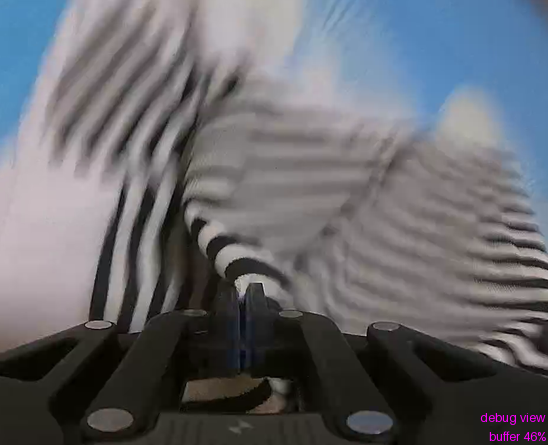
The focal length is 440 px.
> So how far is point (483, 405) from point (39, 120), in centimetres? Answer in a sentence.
Measured in 3D, the distance from point (483, 405) to point (39, 120) is 23.9cm.
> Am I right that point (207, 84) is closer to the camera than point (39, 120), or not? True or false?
False
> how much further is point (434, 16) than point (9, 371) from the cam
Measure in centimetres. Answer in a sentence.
The camera's distance to point (434, 16) is greater than its distance to point (9, 371) by 41.7cm.
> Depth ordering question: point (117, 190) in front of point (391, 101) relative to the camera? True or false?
True
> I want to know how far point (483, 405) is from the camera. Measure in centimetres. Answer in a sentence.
The distance from the camera to point (483, 405) comes out to 6.3cm.
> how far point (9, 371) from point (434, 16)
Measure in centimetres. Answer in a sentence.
The distance separating point (9, 371) and point (434, 16) is roughly 57.1cm.
